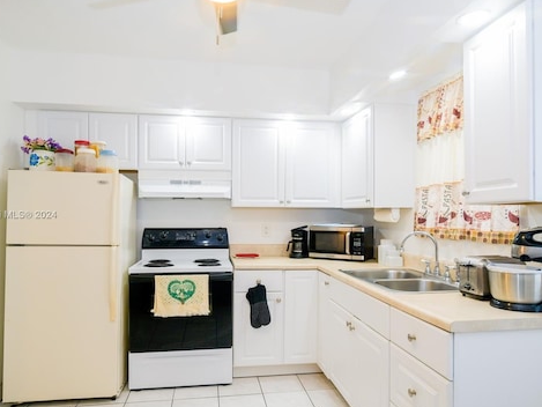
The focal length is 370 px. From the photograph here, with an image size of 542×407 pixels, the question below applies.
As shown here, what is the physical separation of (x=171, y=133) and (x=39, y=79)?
1011 millimetres

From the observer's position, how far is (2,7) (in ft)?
7.40

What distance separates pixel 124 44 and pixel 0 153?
1143mm

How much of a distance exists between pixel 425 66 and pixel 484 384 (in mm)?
1670

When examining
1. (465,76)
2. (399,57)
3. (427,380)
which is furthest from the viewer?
(399,57)

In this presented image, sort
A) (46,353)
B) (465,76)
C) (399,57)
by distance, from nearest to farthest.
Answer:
(465,76) < (399,57) < (46,353)

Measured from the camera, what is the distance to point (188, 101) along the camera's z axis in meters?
3.00

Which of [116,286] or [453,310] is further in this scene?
[116,286]

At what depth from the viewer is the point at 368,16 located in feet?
7.51

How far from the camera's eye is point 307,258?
10.8 feet

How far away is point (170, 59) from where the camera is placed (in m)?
2.98

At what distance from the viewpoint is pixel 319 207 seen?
342 cm

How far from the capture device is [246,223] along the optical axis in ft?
11.5

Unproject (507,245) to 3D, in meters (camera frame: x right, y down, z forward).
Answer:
(1.22, 0.22, 1.87)

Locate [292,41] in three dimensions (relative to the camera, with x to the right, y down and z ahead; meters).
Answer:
(0.16, -1.14, 2.63)

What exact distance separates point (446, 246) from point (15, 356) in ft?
9.46

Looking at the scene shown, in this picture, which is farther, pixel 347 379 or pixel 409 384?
pixel 347 379

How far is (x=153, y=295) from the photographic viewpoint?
8.55 feet

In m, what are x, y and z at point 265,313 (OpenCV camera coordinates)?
(-0.04, 0.82, 2.71)

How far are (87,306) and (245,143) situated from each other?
5.70 feet

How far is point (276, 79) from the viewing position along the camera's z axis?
3103 mm

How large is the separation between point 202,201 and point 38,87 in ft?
4.99

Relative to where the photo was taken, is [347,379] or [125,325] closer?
[347,379]
